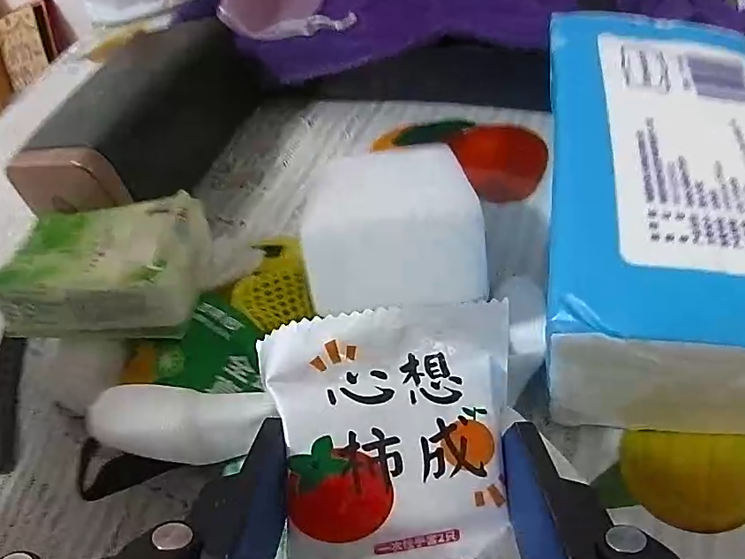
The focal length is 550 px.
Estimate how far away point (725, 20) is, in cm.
21.9
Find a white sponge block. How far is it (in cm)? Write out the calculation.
Position in the image: (390, 226)
Endpoints: (300, 236), (483, 220)
Apparent span = sqrt((483 - 300)**2 + (236 - 220)**2) = 184 px
Actual span ~ 4.9 cm
Depth = focal length * actual span / apparent span = 550 * 4.9 / 184 = 14.6 cm
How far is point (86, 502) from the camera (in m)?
0.168
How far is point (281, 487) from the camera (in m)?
0.100
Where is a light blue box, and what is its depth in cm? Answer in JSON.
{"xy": [699, 305], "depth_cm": 11.4}
